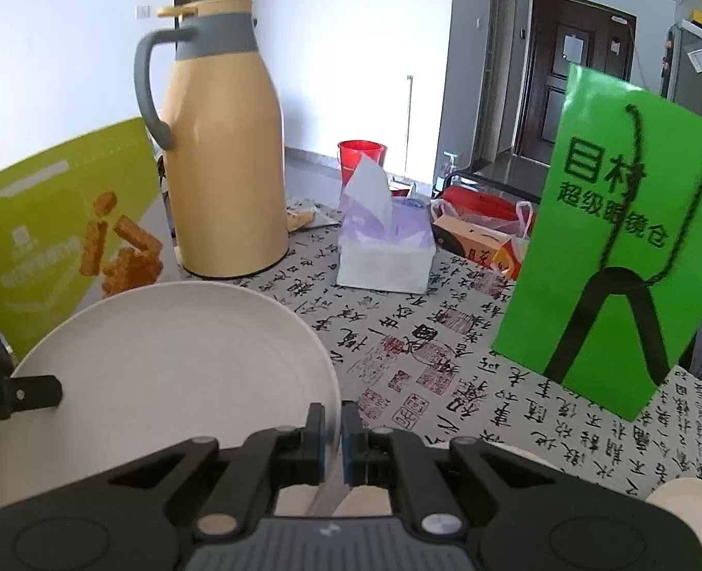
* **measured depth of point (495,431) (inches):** 11.4
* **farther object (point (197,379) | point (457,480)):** point (197,379)
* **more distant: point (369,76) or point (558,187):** point (369,76)
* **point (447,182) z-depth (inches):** 58.6
